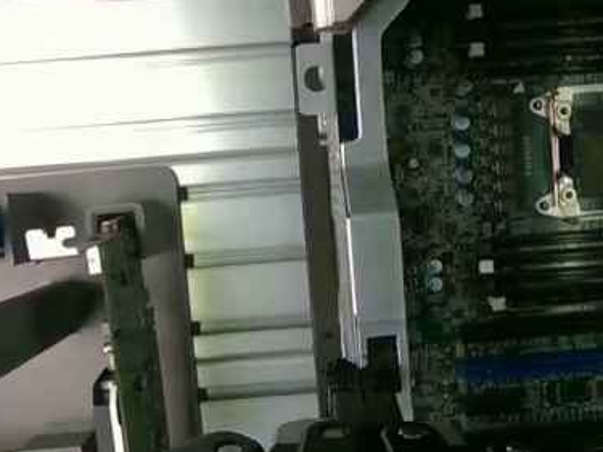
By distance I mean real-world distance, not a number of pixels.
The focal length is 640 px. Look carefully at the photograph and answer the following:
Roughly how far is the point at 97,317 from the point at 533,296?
24.9 centimetres

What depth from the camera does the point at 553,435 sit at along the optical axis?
1.177 ft

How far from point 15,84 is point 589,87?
328 mm

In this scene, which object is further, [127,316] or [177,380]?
[177,380]

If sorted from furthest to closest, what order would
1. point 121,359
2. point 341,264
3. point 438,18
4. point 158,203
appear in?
point 158,203
point 438,18
point 121,359
point 341,264

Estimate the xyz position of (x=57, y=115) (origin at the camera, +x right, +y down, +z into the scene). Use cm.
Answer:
(-14.2, -6.5, 37.0)

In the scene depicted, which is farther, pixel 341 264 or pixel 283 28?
pixel 283 28

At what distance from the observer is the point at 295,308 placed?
37.5 centimetres

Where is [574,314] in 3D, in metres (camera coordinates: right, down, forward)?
(0.153, 0.050, 0.351)

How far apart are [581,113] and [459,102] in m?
0.069

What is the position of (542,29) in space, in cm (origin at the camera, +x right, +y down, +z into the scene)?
(13.3, -10.8, 33.9)

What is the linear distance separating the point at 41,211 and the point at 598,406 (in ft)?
1.100

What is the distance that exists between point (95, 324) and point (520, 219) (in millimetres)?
250

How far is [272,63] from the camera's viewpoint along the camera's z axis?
0.364 meters

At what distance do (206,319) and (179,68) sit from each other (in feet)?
0.484

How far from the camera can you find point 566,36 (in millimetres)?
340

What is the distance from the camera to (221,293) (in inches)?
14.84

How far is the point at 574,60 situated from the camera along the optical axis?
34.1 centimetres

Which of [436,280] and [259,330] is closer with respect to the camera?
[436,280]

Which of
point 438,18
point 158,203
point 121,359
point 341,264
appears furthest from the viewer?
point 158,203

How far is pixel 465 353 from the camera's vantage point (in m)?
0.356

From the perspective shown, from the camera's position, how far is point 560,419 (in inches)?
14.09

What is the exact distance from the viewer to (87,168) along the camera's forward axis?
0.373m
